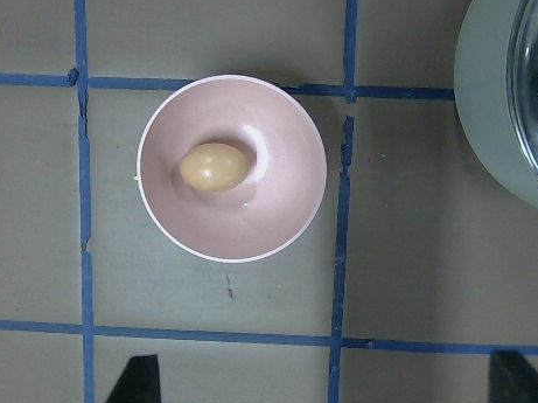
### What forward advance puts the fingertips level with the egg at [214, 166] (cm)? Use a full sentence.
The remaining forward travel before the fingers are even with the egg at [214, 166] is 29.9 centimetres.

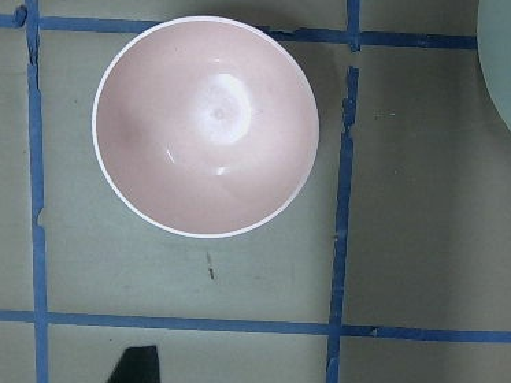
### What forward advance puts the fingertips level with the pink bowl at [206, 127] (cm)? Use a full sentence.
The remaining forward travel before the fingers are even with the pink bowl at [206, 127] is 31.9 centimetres.

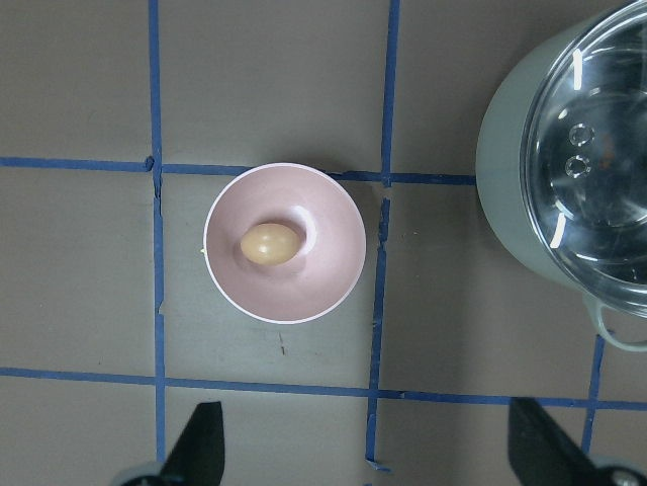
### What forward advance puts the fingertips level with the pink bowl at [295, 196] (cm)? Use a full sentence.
The remaining forward travel before the fingers are even with the pink bowl at [295, 196] is 32.4 centimetres.

